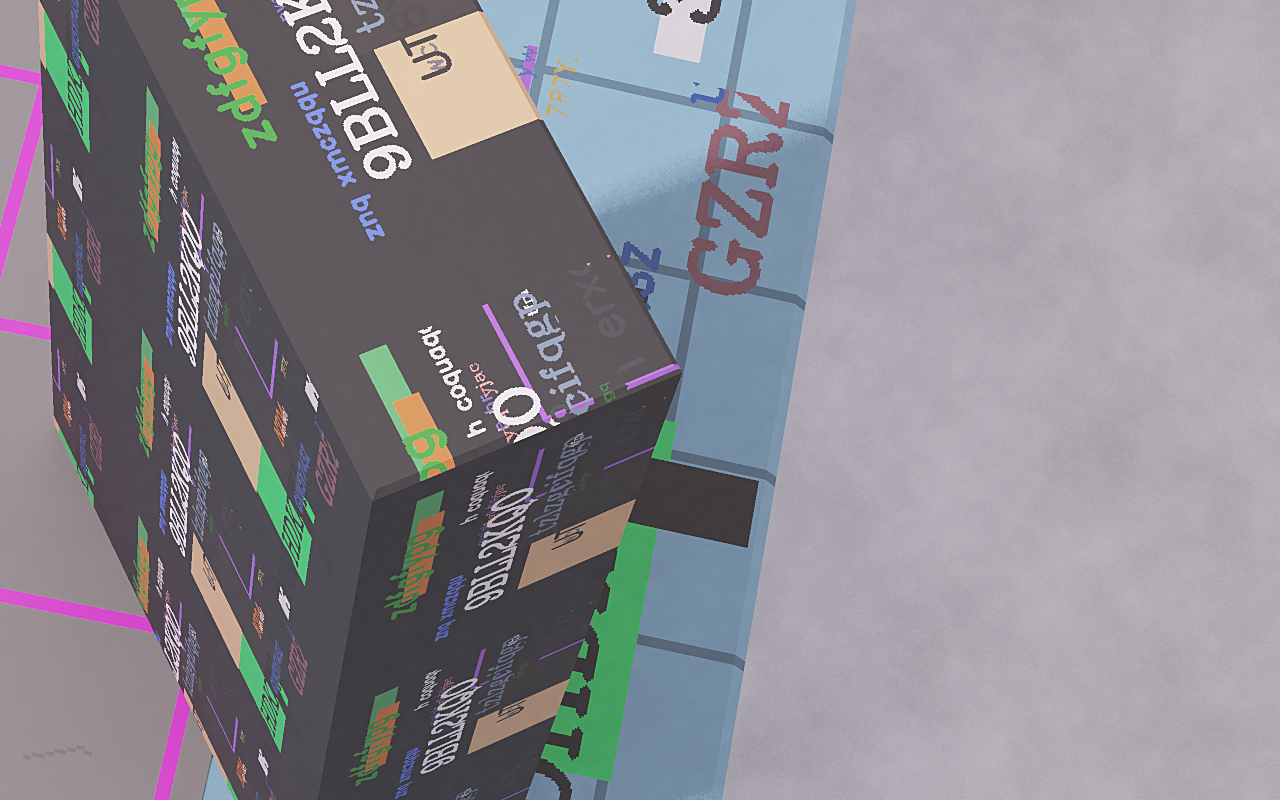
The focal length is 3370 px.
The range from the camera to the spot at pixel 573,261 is 368 millimeters.
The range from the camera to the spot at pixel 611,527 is 403 millimeters.
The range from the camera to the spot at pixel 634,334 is 365 millimeters.
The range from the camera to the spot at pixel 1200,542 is 1248 millimeters.
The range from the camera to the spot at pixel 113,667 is 517 millimeters.
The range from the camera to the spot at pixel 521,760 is 482 millimeters.
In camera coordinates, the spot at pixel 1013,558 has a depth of 1235 millimeters.
